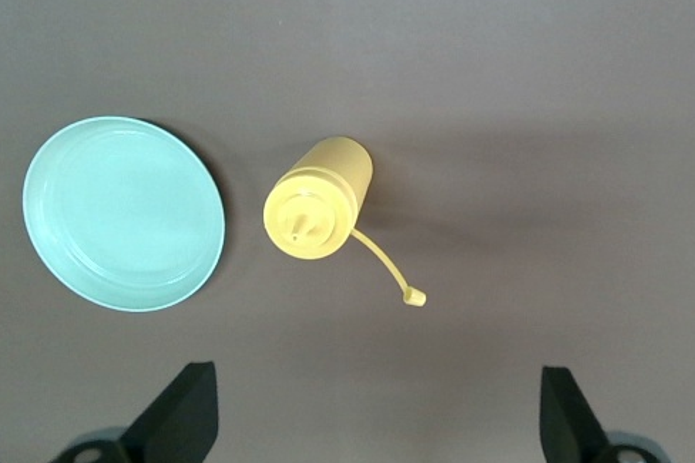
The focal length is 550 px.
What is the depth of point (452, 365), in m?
0.589
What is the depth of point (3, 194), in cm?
55.9
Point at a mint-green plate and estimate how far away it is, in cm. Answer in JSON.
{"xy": [121, 203], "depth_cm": 55.2}
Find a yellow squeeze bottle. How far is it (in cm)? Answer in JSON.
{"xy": [311, 211], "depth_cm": 37.5}
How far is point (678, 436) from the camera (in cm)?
60.3
